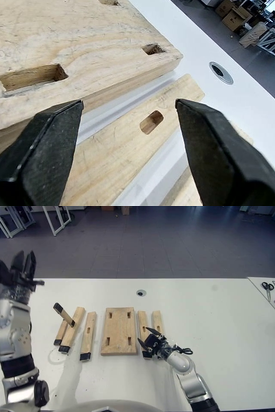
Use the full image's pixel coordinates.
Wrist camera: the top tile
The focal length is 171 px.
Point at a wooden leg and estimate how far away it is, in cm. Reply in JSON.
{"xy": [116, 153], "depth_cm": 10.9}
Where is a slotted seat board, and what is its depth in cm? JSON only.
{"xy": [54, 39], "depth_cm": 13.0}
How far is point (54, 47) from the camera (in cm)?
12.5
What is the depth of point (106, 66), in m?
0.14
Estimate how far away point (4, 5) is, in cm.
12.8
